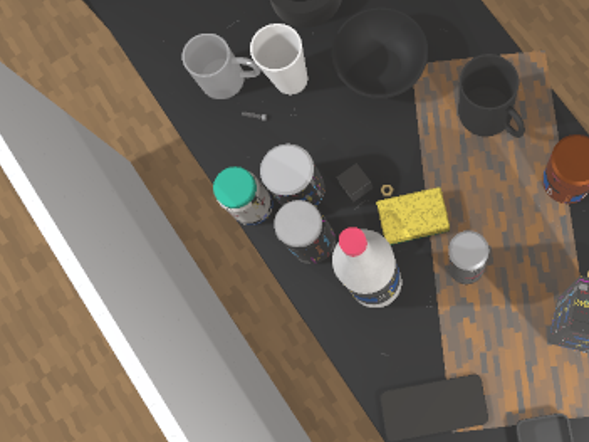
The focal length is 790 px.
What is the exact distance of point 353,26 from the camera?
1.218 meters

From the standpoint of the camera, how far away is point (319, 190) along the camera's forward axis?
3.845 ft

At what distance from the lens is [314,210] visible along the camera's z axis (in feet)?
3.519

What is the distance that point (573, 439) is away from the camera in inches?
40.91

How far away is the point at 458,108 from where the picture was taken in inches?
46.03

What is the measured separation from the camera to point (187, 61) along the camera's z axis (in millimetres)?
1218

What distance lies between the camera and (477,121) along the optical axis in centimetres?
112.9

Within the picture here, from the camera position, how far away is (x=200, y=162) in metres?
1.256
